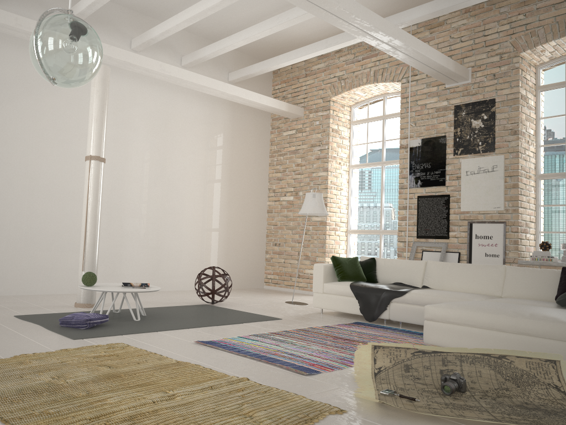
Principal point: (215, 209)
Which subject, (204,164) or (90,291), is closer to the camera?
(90,291)

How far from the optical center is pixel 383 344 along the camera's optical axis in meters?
3.55

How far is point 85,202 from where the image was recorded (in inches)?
246

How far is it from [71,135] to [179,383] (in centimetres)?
553

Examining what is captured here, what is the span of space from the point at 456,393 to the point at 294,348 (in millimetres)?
1426

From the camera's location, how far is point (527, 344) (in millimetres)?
3766

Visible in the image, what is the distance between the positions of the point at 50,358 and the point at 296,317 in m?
3.50

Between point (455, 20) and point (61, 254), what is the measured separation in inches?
278

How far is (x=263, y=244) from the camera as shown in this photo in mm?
10324

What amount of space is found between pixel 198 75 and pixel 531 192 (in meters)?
5.32

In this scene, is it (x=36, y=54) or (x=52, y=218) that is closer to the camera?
(x=36, y=54)

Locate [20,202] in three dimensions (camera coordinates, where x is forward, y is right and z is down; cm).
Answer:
(714, -282, -10)

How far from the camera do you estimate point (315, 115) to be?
9615 mm

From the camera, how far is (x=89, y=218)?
6215mm

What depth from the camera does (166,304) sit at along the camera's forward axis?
6898 mm

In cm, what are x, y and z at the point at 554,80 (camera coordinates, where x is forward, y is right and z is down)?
(716, 493, -188)

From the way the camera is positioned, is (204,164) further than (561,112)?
Yes

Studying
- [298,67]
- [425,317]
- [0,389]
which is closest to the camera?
[0,389]

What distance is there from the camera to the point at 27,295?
23.2ft

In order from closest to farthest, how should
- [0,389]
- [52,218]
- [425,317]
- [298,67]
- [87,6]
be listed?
[0,389] → [425,317] → [87,6] → [52,218] → [298,67]

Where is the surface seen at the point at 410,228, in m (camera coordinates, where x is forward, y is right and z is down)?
(7.93, 3.14, 0.30)

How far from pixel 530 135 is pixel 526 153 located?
33cm

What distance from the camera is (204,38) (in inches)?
371
